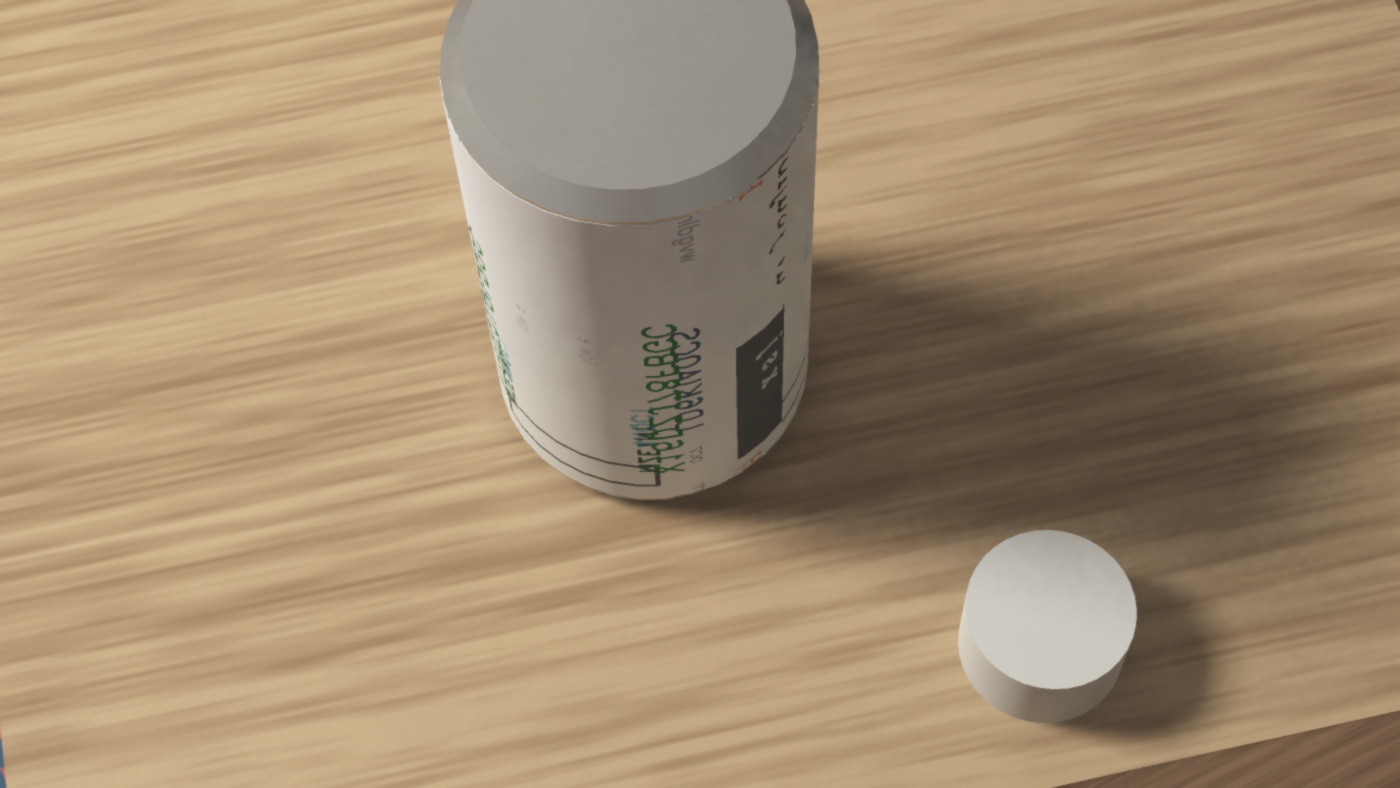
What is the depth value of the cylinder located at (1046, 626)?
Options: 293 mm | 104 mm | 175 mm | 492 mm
492 mm
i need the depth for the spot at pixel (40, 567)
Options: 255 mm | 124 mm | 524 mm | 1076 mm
524 mm
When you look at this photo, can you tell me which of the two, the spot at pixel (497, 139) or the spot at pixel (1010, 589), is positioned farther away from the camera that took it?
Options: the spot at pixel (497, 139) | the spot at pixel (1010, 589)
the spot at pixel (1010, 589)
